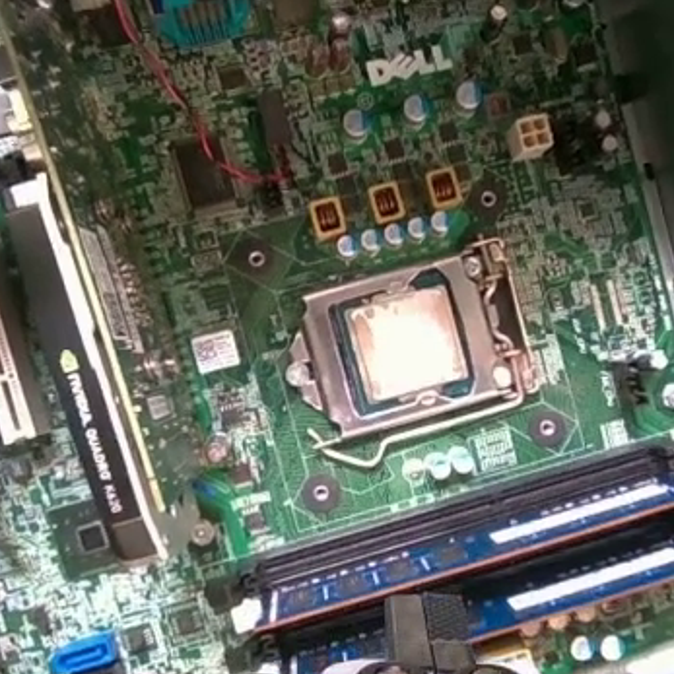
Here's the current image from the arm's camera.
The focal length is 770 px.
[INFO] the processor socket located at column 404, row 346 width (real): 4.7 cm.
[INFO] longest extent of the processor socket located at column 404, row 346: 7.5 cm.
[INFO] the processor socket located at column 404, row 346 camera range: 23.6 cm.
